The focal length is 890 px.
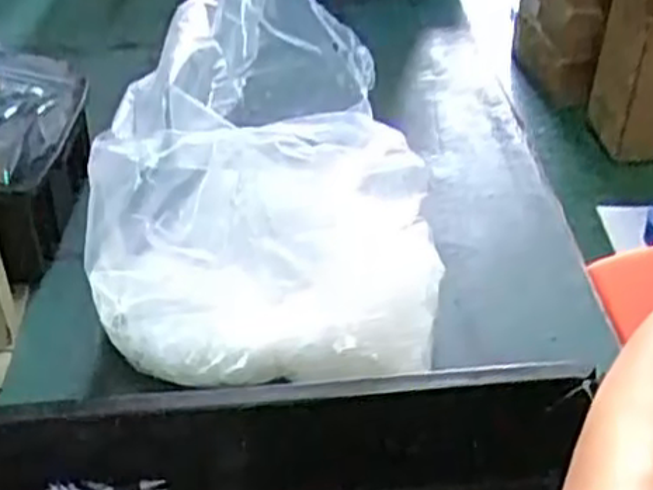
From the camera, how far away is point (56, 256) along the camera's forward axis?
671 millimetres

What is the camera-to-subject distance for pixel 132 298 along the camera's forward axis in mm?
475

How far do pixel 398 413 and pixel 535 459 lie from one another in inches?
3.29

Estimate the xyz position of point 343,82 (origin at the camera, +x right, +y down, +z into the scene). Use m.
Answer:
(0.010, -0.101, 0.565)

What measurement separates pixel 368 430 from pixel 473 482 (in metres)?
0.069

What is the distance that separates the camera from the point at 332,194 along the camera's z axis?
476mm

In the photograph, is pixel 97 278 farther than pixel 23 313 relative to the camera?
No

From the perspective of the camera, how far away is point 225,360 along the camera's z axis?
52.3 centimetres

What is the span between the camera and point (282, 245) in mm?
477

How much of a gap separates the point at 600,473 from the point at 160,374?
0.302 m

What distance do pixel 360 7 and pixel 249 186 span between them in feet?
2.732

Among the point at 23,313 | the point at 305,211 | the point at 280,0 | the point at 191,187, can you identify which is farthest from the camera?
the point at 23,313

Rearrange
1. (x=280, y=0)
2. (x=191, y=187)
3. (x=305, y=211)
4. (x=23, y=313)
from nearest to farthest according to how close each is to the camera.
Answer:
1. (x=191, y=187)
2. (x=305, y=211)
3. (x=280, y=0)
4. (x=23, y=313)

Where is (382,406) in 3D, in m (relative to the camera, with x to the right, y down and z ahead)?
(0.029, 0.084, 0.458)

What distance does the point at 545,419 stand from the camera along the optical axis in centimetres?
47.0

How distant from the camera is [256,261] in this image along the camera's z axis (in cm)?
47.7

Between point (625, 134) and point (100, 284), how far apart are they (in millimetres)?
2254

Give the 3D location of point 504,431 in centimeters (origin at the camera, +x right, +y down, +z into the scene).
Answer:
(9.4, 9.9, 47.1)

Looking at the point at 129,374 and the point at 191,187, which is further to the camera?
the point at 129,374

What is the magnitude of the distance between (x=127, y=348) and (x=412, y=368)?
0.582ft

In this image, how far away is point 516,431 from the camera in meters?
0.472

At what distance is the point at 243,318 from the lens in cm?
50.2

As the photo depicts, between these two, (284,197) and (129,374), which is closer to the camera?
(284,197)
